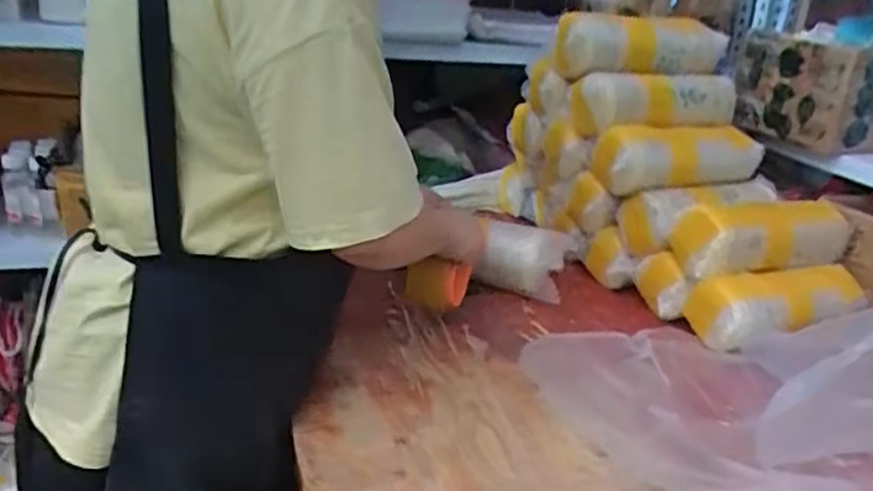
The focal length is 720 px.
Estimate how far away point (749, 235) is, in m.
0.93
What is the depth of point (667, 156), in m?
1.03
